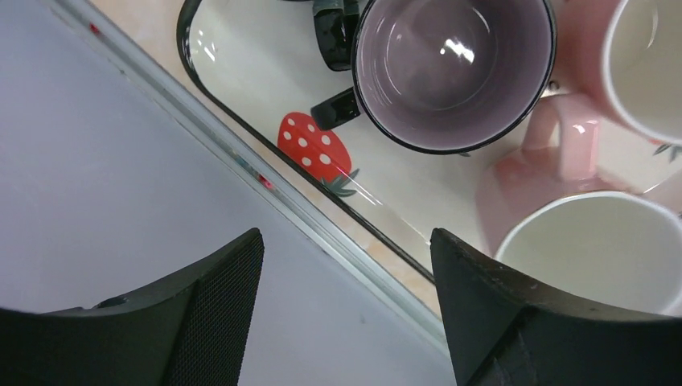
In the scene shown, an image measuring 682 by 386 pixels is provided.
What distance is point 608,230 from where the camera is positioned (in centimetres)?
16.7

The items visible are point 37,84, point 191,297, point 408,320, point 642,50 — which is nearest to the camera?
point 191,297

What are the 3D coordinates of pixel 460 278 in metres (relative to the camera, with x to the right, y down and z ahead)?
(0.037, 0.028, 0.112)

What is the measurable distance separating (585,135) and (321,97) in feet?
0.570

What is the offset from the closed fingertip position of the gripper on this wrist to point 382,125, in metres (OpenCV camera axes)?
(0.018, -0.054, 0.026)

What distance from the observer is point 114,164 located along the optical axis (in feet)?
0.854

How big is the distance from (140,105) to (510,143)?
325 mm

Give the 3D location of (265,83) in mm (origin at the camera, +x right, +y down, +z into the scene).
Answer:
(-62, -84, 265)

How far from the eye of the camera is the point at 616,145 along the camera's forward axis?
0.235 metres

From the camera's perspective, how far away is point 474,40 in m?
0.224

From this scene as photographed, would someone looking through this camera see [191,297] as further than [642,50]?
No

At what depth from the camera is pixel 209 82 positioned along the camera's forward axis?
0.263 m

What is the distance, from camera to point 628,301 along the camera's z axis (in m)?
0.167

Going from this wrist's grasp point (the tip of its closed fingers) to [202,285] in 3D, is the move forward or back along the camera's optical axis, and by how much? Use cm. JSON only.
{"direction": "back", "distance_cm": 6.3}

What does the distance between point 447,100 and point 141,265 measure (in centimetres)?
23.1

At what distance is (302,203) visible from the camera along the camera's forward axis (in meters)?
0.331

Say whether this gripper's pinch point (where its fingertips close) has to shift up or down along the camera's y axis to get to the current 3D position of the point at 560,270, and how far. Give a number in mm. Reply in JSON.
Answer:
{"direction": "down", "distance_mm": 22}

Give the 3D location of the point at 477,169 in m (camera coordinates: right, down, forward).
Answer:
(0.099, -0.018, 0.262)

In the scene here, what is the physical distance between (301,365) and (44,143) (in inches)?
9.33

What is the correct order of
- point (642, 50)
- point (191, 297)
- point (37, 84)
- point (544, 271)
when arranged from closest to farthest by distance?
point (191, 297)
point (544, 271)
point (642, 50)
point (37, 84)

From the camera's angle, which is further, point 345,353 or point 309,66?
point 345,353

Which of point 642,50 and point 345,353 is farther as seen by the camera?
point 345,353

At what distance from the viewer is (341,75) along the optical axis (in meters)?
0.253

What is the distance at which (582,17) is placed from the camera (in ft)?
0.513

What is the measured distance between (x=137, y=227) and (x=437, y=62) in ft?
0.770

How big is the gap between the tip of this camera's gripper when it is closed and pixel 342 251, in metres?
0.210

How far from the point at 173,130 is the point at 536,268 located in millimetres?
322
